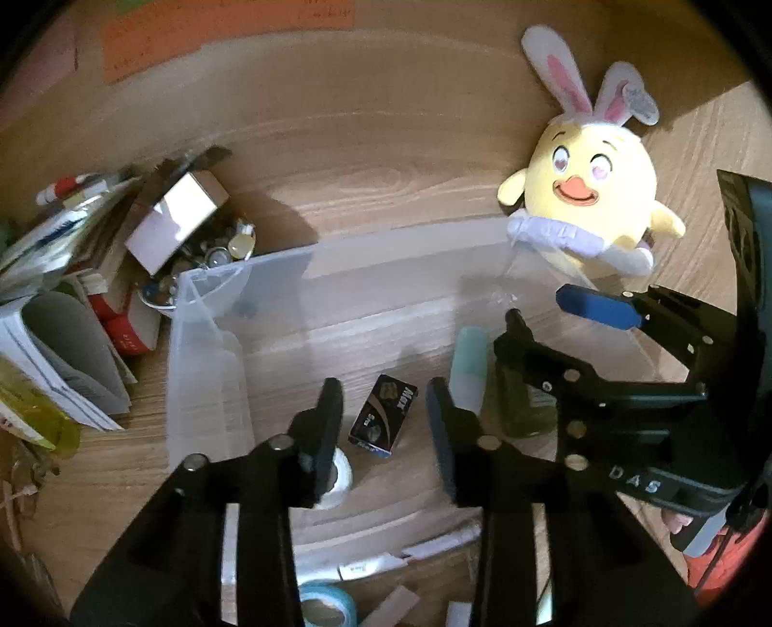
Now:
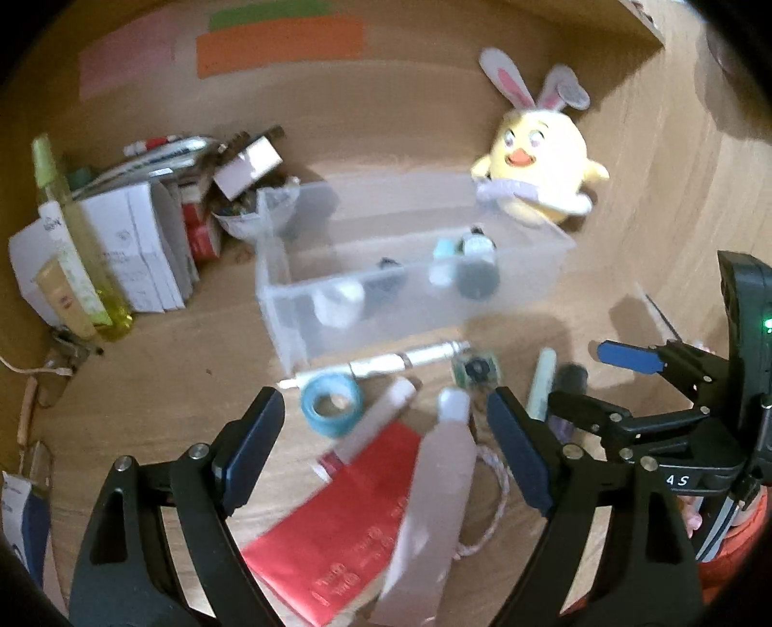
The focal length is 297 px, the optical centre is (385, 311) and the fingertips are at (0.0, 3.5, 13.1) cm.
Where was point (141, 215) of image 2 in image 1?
[29, 348]
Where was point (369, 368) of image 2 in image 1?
[363, 572]
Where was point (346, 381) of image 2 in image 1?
[331, 591]
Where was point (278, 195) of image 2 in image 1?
[208, 279]
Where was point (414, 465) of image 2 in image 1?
out of view
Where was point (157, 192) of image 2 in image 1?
[40, 308]
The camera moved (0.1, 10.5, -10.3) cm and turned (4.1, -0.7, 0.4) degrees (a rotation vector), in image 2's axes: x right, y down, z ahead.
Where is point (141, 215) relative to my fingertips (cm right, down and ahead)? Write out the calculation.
Same point in image 1: (29, 348)
Lens distortion: too large to triangulate
Depth by eye ~ 17.1 cm
Right of the camera ~ -19.9 cm
Down from the camera ~ -7.8 cm
Offset = (right, down, depth) - fingertips = (-19.9, -7.8, 17.1) - (0.0, 3.5, 13.1) = (-19.9, -11.3, 4.0) cm
Is that point where the fingertips would close? no
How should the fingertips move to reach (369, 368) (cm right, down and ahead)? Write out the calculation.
Same point in image 1: (363, 572)
Lens distortion: too large to triangulate
Depth by eye ~ 20.2 cm
Right of the camera = (x - centre x) * depth / focal length = (369 - 385) * 20.2 / 297 = -1.1 cm
Down from the camera = (y - centre y) * depth / focal length = (368 - 311) * 20.2 / 297 = 3.9 cm
Offset = (right, down, depth) - fingertips = (-1.1, 3.9, 20.2) - (0.0, 3.5, 13.1) = (-1.1, 0.4, 7.1) cm
Is that point where the fingertips would close? no
